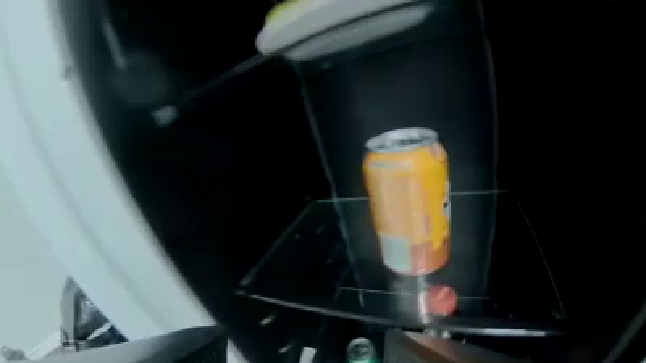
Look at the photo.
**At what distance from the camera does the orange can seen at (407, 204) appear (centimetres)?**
17.8 centimetres

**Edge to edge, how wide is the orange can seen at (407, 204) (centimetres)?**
6.4 centimetres

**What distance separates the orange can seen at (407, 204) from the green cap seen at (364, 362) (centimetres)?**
40.9 centimetres

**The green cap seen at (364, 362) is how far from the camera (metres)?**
0.444 metres

